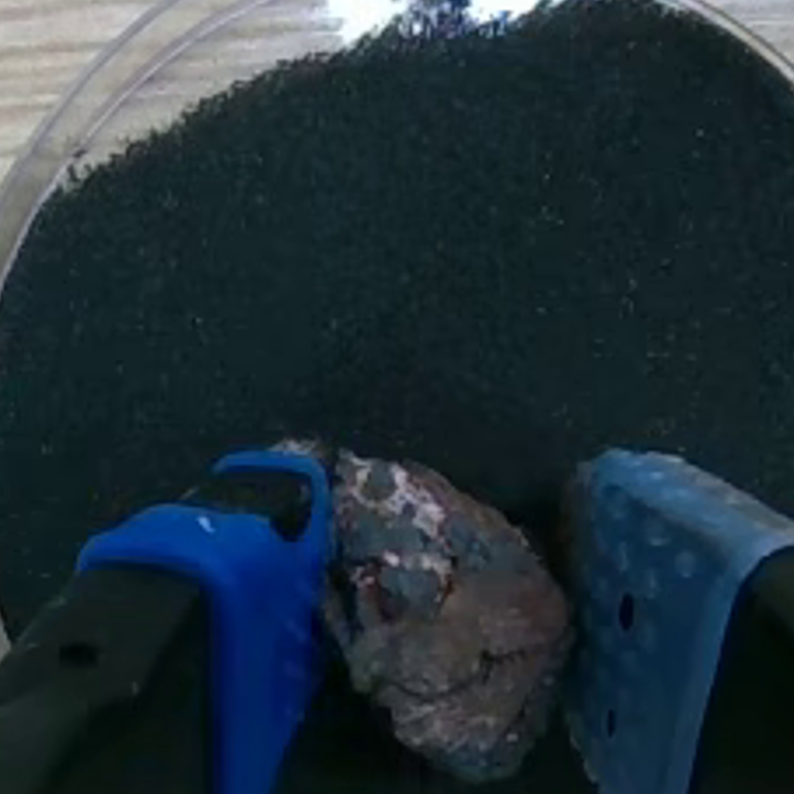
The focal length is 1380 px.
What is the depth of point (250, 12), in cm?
12.1
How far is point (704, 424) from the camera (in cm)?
12.7
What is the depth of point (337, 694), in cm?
13.2
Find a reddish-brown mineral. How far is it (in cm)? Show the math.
Position in the image: (442, 624)
Endpoints: (331, 624), (550, 576)
Size in the image = sqrt((550 - 331)^2 + (624 - 576)^2) = 224 px
Physical size ≈ 2.4 cm
Distance from the camera = focal length * physical size / size in the image = 1380 * 2.4 / 224 = 14.8 cm
